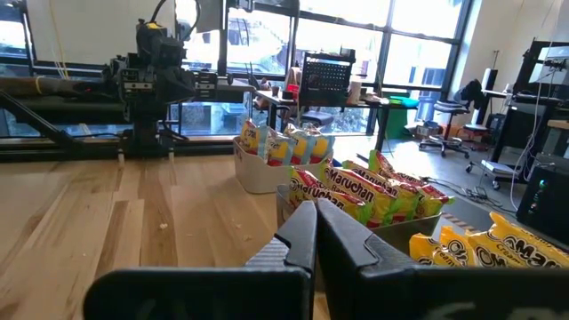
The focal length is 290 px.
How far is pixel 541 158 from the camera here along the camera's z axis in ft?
7.897

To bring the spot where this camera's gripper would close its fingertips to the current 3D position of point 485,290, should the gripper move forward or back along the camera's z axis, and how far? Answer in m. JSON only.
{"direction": "back", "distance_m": 0.074}

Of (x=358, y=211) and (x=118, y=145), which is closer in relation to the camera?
(x=358, y=211)

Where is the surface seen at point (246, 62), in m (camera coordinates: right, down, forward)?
(-0.481, -1.106, 3.264)

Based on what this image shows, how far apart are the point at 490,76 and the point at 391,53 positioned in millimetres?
1628

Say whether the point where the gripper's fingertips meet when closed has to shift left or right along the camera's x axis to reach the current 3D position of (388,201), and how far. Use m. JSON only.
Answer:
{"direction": "right", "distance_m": 0.104}

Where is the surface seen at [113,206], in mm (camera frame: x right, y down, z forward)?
(-286, 75, 465)

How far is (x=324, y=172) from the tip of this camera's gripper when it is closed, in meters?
0.305

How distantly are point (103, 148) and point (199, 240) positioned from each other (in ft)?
1.355

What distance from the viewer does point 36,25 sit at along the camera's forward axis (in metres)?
2.085

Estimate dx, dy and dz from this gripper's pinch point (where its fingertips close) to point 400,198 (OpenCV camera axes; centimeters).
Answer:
(12.3, 2.8, 23.7)

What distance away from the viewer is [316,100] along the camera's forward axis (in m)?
2.560

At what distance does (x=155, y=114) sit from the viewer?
0.660 metres

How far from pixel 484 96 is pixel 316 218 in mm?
5220

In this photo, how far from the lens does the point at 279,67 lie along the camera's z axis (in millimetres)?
3428

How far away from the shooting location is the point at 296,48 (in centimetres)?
354.9

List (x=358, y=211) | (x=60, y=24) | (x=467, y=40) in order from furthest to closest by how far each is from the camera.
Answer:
(x=467, y=40)
(x=60, y=24)
(x=358, y=211)

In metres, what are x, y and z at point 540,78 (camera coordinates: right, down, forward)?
(2.603, -0.848, 2.968)

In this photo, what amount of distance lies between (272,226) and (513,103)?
3671 millimetres

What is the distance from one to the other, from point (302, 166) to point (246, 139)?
12.6 centimetres

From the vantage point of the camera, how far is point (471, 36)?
13.929ft

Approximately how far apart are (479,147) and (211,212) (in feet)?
16.533

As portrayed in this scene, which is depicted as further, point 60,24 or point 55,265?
point 60,24

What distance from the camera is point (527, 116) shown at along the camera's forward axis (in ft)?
10.509

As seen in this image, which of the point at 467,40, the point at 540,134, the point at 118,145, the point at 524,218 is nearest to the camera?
the point at 118,145

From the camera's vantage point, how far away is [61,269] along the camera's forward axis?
0.326m

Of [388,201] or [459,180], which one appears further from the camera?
[459,180]
